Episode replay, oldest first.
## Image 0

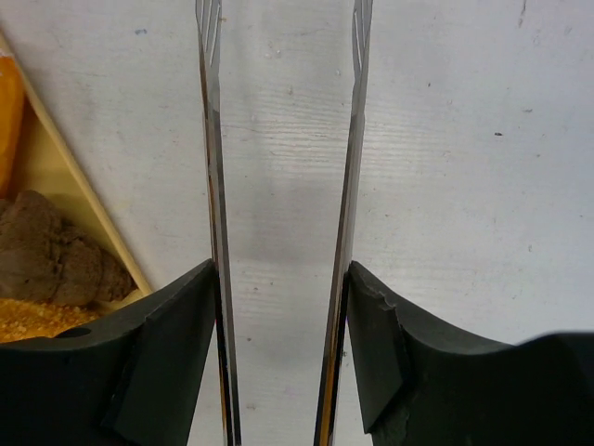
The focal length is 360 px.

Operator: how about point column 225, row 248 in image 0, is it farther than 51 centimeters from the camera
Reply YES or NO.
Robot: NO
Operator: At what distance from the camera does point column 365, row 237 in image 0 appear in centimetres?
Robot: 22.9 centimeters
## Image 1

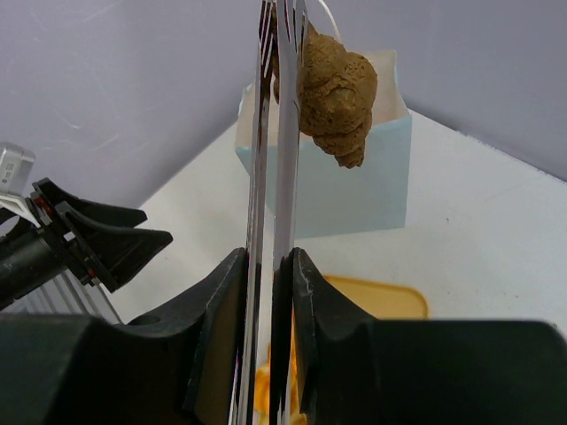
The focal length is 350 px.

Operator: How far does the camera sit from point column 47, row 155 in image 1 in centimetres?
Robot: 61.6 centimeters
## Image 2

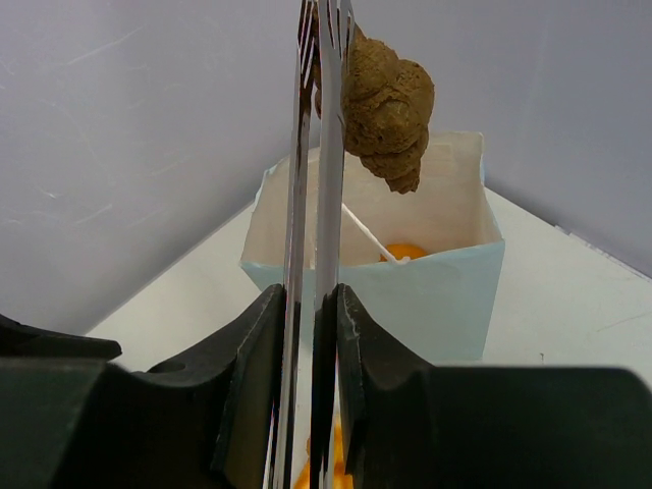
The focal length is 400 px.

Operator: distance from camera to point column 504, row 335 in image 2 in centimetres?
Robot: 50.9 centimeters
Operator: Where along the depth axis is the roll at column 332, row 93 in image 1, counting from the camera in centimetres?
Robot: 20.2 centimeters
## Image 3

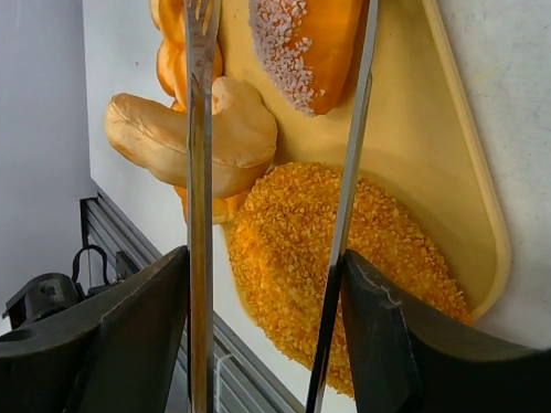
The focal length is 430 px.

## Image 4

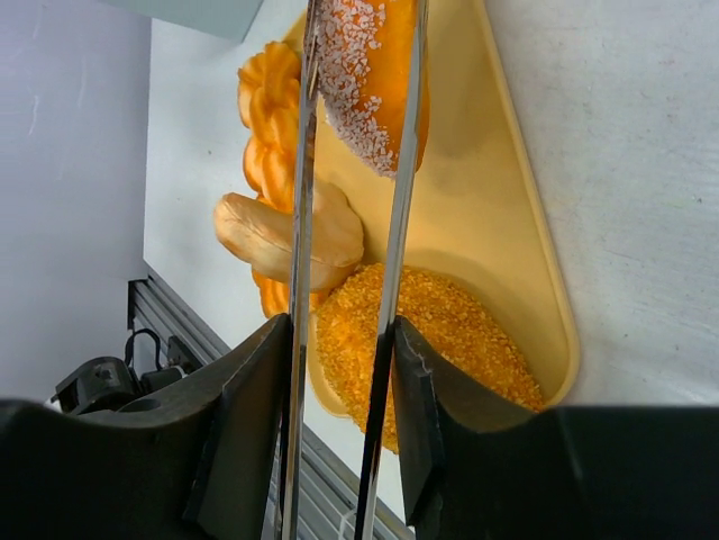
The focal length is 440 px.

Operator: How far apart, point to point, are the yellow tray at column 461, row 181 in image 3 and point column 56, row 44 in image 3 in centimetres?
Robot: 71.8 centimeters
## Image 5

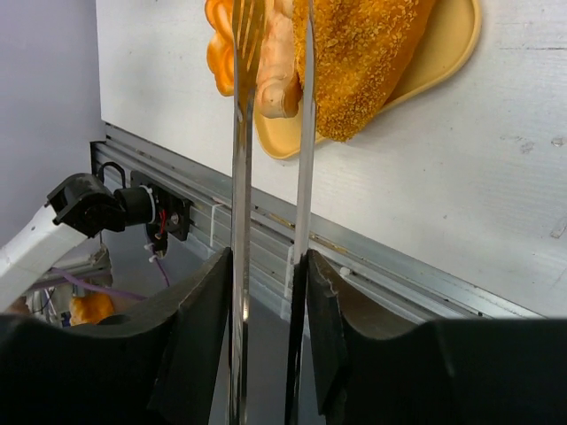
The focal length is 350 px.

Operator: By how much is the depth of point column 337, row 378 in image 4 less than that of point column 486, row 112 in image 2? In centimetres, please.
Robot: 30.1 centimeters
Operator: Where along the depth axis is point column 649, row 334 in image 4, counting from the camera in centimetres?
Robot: 18.6 centimeters
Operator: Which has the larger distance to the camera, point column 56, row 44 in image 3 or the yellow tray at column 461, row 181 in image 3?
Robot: Point column 56, row 44 in image 3
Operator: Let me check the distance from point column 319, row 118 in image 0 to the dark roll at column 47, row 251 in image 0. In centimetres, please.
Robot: 16.2 centimeters
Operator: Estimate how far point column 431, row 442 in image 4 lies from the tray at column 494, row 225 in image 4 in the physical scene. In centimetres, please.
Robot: 19.1 centimeters
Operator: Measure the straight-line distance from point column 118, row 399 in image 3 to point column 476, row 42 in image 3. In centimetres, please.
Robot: 17.8 centimeters
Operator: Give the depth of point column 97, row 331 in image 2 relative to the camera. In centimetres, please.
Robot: 66.4 centimeters
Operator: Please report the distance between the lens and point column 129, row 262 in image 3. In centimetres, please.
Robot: 62.3 centimeters
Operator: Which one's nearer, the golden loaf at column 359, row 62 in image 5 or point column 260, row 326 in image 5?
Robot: The golden loaf at column 359, row 62 in image 5
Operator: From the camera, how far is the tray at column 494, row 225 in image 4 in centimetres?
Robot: 23.6 centimeters
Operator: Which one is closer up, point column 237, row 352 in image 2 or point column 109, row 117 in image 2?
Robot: Point column 237, row 352 in image 2
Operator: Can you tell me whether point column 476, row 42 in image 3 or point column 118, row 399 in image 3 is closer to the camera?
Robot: Point column 118, row 399 in image 3
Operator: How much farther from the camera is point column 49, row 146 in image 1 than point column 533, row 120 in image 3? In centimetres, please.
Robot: 45.1 centimeters
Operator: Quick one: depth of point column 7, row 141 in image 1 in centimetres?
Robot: 56.3 centimeters
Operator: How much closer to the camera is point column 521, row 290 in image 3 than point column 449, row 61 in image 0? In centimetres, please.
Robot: 4.3 centimeters
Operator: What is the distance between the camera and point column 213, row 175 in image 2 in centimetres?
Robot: 69.7 centimeters
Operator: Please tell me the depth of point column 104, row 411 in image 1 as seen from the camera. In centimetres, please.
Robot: 4.1 centimeters
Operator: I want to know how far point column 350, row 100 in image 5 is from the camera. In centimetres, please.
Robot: 23.2 centimeters
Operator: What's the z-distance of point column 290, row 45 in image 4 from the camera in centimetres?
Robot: 35.9 centimeters
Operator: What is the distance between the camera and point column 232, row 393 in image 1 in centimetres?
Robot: 11.8 centimeters
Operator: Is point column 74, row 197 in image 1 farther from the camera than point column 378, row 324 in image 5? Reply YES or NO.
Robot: YES
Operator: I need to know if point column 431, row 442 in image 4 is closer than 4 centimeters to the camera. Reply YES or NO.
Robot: NO
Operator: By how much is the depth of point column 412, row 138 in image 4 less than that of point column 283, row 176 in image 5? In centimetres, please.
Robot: 22.6 centimeters
